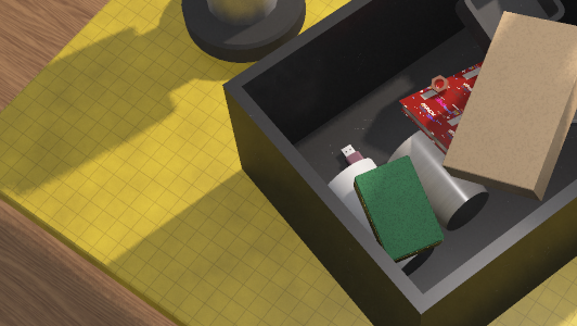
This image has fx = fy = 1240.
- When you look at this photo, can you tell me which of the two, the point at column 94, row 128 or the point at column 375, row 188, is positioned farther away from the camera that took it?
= point at column 94, row 128
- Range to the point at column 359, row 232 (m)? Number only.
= 1.11
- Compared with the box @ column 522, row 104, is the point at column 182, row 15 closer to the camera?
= no
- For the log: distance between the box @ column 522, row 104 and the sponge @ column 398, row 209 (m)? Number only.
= 0.15
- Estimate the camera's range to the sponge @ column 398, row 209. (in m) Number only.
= 1.19
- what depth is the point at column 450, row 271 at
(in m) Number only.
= 1.26
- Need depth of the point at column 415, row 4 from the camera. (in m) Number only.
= 1.29
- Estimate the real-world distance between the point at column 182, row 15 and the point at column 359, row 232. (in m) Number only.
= 0.45
